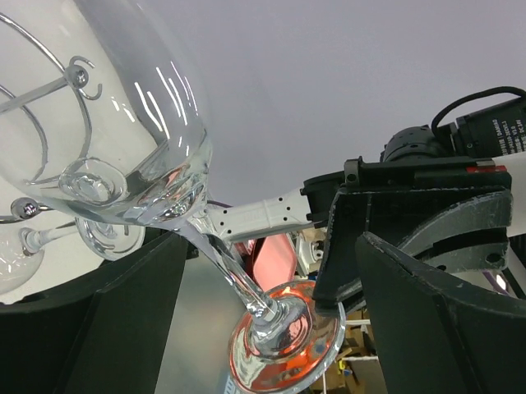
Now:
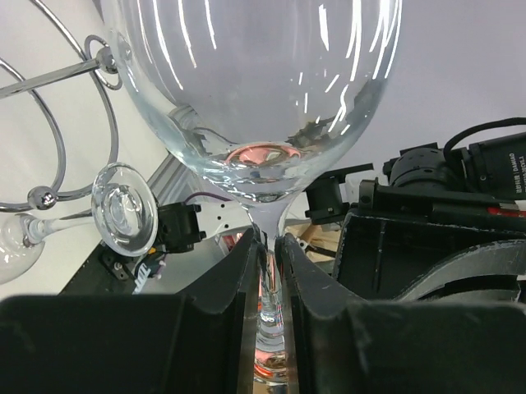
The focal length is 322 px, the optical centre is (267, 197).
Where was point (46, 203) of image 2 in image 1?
[28, 212]
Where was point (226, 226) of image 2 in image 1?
[229, 231]
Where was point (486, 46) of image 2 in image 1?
[484, 34]
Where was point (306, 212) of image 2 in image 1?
[307, 215]
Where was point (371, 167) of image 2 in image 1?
hidden
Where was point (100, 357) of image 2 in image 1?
on the gripper
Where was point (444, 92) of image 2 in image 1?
[444, 84]
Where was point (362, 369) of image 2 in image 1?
on the gripper
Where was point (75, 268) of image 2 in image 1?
hidden
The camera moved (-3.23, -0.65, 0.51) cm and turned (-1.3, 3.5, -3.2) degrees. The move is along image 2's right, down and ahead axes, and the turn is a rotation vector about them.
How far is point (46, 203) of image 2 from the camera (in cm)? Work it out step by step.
Same point in image 1: (28, 212)
Lens distortion: small
With the camera's turn undone = (28, 212) rotated by (1.3, -3.5, 3.2) degrees = (-4, 191)
Parallax in x = -4 - 46 = -50 px
Pixels from centre = -4 - 267 = -271 px
Depth = (focal length * move right - pixels from centre * move ahead) / parallax = (322 * (-3.23) - (-271) * 0.51) / (-50) = (-1040.06 - (-138.21)) / (-50) = -901.85 / (-50) = 18.0 cm
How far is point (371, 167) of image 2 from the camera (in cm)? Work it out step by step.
Same point in image 1: hidden, so can't triangulate
Estimated depth ≈ 56.3 cm
